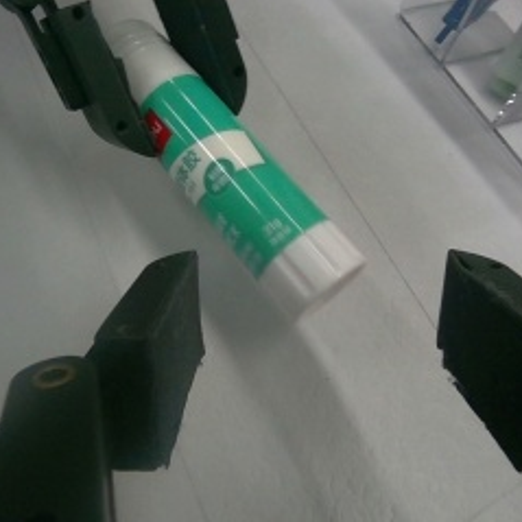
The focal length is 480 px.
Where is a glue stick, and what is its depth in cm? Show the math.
Pixel: (298, 254)
Opposite edges: (186, 193), (249, 136)
Apparent size = sqrt((249 - 186)^2 + (193 - 136)^2) = 85 px
Real size: about 2.2 cm
Depth = focal length * real size / apparent size = 480 * 2.2 / 85 = 12.4 cm
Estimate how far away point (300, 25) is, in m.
0.229
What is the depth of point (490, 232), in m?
0.185
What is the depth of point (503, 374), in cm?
7.4
